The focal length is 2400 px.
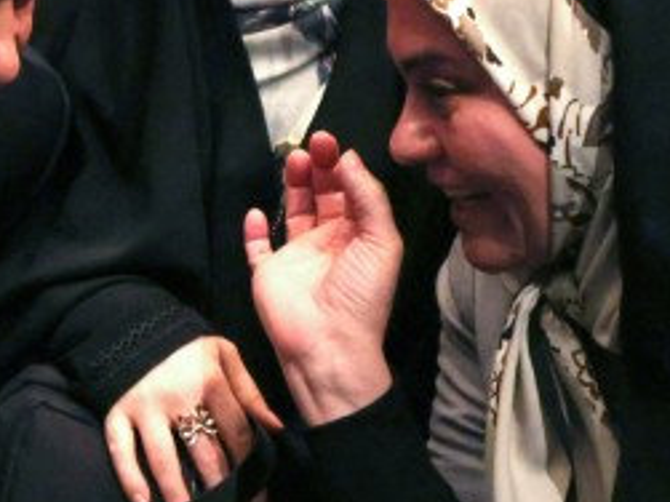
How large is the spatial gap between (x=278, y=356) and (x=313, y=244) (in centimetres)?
9

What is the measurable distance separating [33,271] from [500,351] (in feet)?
1.46

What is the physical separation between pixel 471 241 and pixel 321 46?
1.29ft

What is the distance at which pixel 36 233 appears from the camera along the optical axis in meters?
2.04

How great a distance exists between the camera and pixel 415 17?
1.70 meters

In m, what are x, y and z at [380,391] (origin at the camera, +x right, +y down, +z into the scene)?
(0.03, 0.10, 1.78)

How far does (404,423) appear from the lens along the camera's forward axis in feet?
5.83

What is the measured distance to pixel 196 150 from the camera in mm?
2015

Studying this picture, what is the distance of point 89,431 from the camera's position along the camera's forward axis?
191 centimetres

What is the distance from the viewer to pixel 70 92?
2068 millimetres

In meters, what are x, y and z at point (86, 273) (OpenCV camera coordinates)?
(-0.21, 0.02, 1.99)

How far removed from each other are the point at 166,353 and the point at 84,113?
25 centimetres

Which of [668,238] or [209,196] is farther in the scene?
[209,196]

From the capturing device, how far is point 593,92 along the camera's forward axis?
1.65m

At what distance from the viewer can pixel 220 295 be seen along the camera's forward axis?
6.69ft

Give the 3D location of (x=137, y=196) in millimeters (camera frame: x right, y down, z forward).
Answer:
(-167, -46, 2025)

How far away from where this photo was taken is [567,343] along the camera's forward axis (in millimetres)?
1742

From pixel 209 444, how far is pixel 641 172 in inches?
18.3

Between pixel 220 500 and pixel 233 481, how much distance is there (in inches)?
0.8

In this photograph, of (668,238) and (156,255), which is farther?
(156,255)
